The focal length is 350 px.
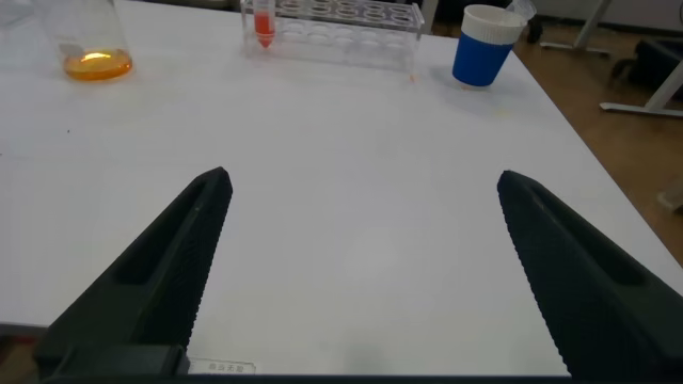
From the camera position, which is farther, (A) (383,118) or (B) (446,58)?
(B) (446,58)

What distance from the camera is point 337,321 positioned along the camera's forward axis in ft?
0.750

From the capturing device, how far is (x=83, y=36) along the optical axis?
0.377m

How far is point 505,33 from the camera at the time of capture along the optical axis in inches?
16.44

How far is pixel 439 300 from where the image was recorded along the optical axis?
0.246 meters

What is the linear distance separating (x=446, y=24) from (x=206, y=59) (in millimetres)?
2932

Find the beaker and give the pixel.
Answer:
(91, 43)

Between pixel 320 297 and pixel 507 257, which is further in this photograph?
pixel 507 257

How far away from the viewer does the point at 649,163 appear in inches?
66.30

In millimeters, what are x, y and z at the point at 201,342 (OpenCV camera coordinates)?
(-84, 90, 211)

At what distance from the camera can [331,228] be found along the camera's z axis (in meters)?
0.284

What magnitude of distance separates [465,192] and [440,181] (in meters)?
0.026

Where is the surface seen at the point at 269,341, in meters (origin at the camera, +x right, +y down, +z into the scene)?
(-0.043, 0.091, 0.215)

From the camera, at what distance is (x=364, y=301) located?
24.0cm

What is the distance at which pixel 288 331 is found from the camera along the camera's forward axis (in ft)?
0.725

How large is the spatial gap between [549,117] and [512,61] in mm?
173

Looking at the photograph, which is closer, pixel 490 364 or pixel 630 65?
pixel 490 364

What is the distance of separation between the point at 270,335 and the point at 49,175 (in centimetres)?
24.6
